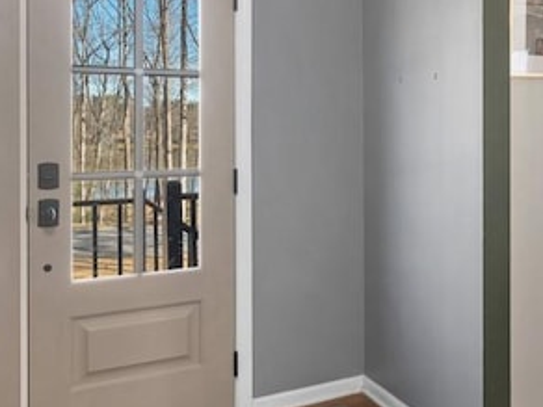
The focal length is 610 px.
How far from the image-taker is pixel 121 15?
2.52m

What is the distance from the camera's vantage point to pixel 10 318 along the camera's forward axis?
2.50 metres

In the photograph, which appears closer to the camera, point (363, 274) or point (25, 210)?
point (25, 210)

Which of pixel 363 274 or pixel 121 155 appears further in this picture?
pixel 363 274

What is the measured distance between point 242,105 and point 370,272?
40.8 inches

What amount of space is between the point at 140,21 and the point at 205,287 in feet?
3.89

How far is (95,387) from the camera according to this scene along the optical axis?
266 centimetres

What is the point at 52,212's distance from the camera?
2500mm

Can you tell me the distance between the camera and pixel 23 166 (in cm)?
244

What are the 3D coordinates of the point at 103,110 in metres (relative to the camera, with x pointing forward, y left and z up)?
(2.53, 0.68, 0.39)

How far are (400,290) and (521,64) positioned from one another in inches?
44.6

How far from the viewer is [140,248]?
8.75ft

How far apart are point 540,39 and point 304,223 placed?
53.0 inches

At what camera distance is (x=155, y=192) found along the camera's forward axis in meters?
2.66

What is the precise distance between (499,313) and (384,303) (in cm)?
72

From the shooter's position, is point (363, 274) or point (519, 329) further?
point (363, 274)

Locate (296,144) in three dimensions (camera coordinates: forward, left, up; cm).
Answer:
(286, -12, 29)

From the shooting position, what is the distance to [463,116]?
2.27 meters

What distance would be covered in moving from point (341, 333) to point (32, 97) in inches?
69.8

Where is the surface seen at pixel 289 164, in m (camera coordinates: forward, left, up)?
(2.85, -0.09, 0.19)

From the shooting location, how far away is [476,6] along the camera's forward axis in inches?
84.6
